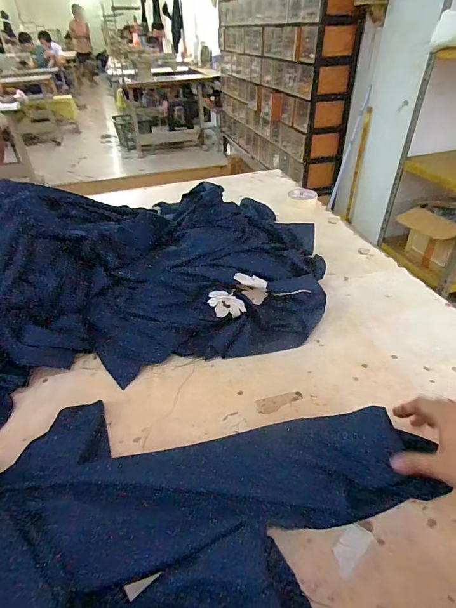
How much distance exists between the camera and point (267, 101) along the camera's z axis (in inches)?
95.08

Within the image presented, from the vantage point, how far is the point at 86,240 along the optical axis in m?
0.67

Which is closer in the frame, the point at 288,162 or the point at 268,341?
the point at 268,341

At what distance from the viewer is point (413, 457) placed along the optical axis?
1.174 feet

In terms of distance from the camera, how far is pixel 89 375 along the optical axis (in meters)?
0.54

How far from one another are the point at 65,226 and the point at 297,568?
2.163 ft

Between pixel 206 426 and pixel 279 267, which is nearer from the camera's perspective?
pixel 206 426

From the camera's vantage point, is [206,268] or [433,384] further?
[206,268]

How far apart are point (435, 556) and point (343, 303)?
39.1cm

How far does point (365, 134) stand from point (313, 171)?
0.42 metres

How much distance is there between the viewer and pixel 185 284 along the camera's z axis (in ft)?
1.98

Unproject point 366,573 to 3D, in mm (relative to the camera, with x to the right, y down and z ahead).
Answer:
(132, 258, 337)

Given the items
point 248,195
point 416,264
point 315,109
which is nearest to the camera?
point 248,195

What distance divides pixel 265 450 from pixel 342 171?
6.783ft

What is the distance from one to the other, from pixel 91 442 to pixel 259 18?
9.186ft

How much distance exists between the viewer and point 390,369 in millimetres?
528

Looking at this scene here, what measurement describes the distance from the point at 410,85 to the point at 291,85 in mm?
809

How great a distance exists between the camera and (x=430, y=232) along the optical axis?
1653 mm

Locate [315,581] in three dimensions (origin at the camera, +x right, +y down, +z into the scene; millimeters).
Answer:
(82, 262, 333)

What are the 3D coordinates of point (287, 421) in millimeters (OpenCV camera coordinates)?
(78, 154, 462)

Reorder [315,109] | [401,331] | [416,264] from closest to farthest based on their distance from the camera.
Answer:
[401,331], [416,264], [315,109]

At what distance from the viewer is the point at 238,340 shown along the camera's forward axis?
1.909ft

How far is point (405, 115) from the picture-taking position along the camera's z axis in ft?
5.35
